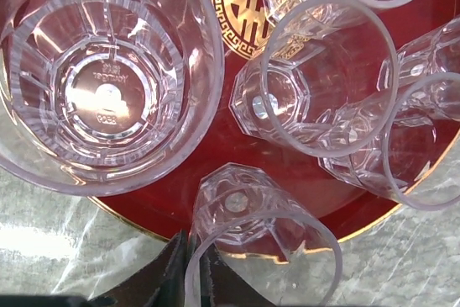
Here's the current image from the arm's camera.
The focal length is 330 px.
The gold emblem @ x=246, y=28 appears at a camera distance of 7.6 inches.
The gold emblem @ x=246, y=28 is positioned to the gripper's right.
